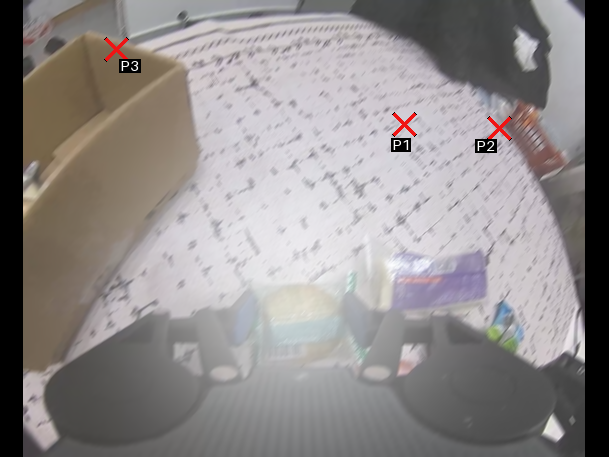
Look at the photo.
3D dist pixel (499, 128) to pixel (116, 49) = 0.493 m
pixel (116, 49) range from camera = 0.107 m
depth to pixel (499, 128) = 0.309 m
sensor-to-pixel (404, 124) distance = 0.252 m
